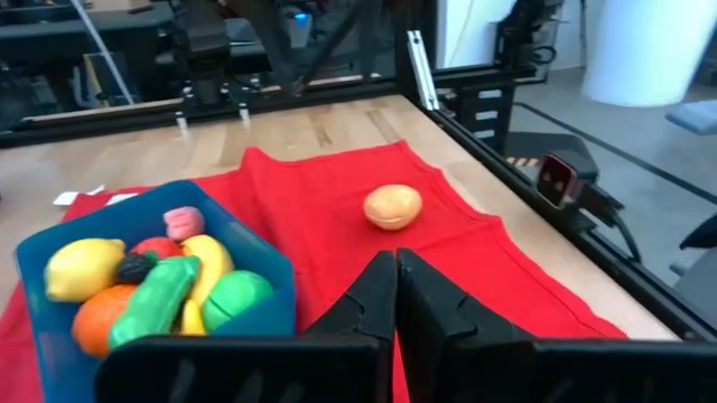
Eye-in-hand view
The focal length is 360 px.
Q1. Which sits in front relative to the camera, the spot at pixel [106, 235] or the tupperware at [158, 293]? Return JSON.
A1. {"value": "tupperware at [158, 293]"}

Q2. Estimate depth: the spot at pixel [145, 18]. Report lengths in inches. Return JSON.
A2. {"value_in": 34}

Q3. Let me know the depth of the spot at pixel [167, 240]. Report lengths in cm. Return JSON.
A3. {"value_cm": 30}

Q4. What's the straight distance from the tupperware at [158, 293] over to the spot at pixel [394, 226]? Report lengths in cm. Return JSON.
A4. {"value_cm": 20}

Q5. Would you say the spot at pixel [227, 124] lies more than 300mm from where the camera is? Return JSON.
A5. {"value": true}

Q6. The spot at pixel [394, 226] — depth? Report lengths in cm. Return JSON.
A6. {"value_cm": 34}

